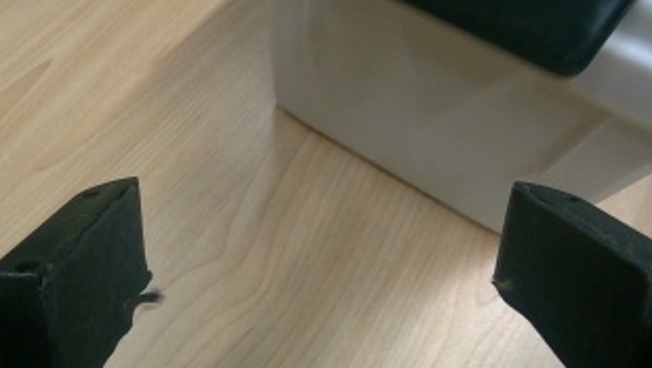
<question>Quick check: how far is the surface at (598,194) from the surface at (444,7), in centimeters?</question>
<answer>10.1</answer>
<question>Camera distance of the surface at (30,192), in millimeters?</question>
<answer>228</answer>
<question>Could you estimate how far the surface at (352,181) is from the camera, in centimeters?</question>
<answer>24.8</answer>
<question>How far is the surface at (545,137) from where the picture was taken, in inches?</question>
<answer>6.5</answer>
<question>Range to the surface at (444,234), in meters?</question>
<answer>0.240</answer>
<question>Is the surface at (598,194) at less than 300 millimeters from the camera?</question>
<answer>yes</answer>
